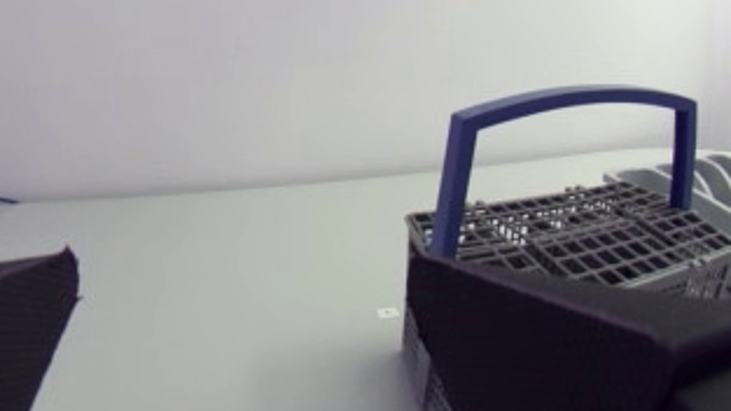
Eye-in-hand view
**Question:** In this picture, how far from the camera is pixel x=311, y=304, in meters?
**Answer:** 0.494 m

**Question:** Tell me the distance between the camera and the basket at x=571, y=227. I need it in meters.
**Answer:** 0.355 m

**Question:** Let me know the depth of pixel x=87, y=232. I need it in meters.
**Answer:** 0.622 m

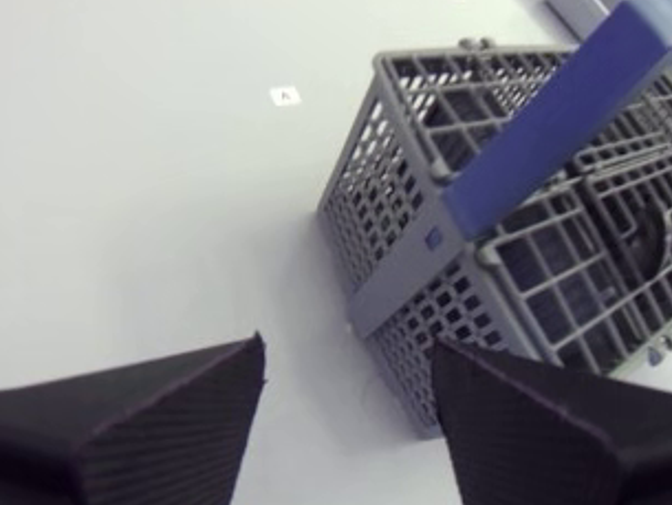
**Question:** In this picture, how far from the camera is the tiny pale square tag at x=285, y=91, in meters?
**Answer:** 0.319 m

**Question:** Tell me the distance between the camera and pixel x=459, y=411. I need it in meters.
**Answer:** 0.093 m

**Question:** Let me know the depth of pixel x=353, y=69. I need it in meters.
**Answer:** 0.345 m

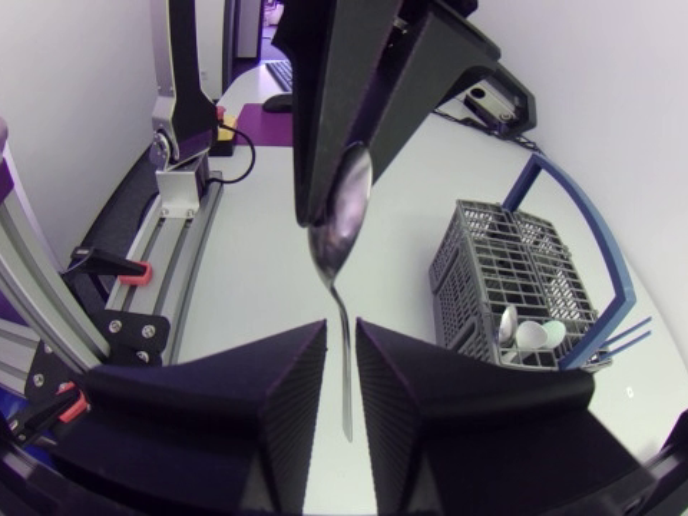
**Question:** In this picture, how far from the camera is the spoon at x=336, y=215, in meters?
**Answer:** 0.079 m

**Question:** Tell me the distance between the camera and pixel x=198, y=129. I need it in meters.
**Answer:** 0.356 m

**Question:** Let me know the depth of pixel x=389, y=118. I need it in meters.
**Answer:** 0.080 m

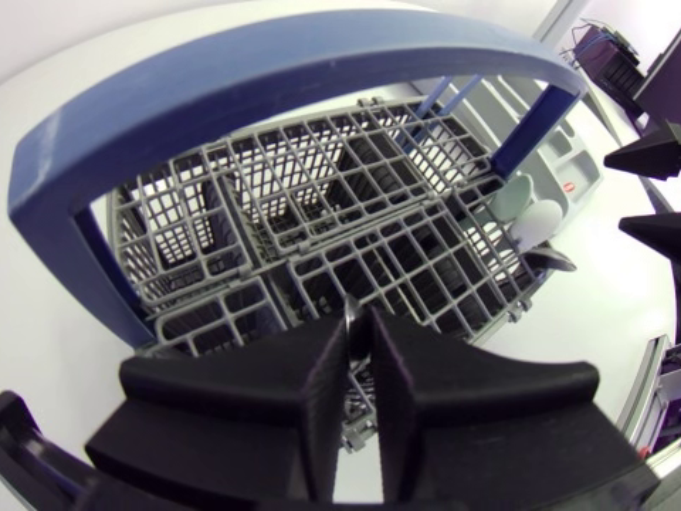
**Question:** In this picture, how far from the camera is pixel x=423, y=216, in meters?
**Answer:** 0.156 m

**Question:** Tell me the distance between the camera and the blue handle at x=275, y=71. I need it in meters.
**Answer:** 0.039 m

**Question:** Let me know the depth of pixel x=121, y=243. I need it in meters.
**Answer:** 0.115 m

